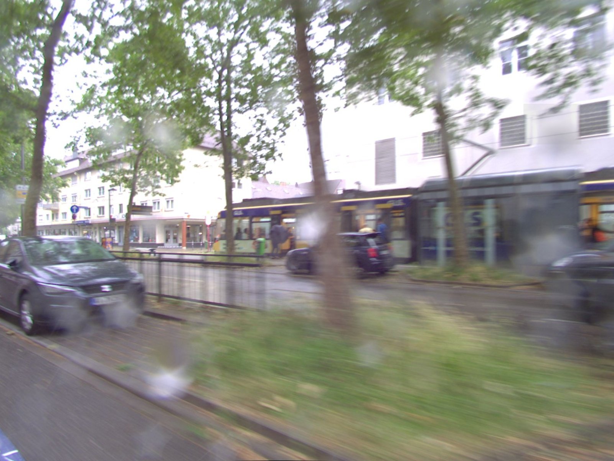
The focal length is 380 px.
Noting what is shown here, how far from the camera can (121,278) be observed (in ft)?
19.5

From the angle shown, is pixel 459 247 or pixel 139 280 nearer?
pixel 139 280

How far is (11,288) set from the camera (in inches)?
224

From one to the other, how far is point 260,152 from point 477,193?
384 inches

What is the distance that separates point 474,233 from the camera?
11081mm

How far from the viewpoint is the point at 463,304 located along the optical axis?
34.9 ft

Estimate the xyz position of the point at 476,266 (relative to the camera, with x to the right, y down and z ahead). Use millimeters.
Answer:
(4613, 959, 10807)

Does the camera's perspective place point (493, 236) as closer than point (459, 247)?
No

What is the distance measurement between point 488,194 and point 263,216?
11.1m

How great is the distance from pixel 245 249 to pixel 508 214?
40.9ft

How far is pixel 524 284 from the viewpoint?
9.81m

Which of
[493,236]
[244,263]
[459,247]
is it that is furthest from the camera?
[244,263]

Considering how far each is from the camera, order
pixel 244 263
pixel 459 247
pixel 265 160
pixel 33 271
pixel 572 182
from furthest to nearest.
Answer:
pixel 265 160 → pixel 244 263 → pixel 459 247 → pixel 572 182 → pixel 33 271

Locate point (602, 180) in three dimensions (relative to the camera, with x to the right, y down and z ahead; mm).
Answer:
(8698, -1442, 11896)

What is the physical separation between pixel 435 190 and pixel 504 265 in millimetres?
2895

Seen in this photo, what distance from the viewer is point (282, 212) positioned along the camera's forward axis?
1900 cm

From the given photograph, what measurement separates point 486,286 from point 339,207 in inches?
322

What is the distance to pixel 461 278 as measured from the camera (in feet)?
34.1

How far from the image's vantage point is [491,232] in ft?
44.5

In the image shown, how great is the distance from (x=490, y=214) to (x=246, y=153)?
10.5m

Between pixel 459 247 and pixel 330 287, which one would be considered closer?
pixel 330 287

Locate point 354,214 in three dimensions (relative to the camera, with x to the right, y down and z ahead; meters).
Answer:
(2.00, -0.67, 16.67)

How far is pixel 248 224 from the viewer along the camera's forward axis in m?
20.4
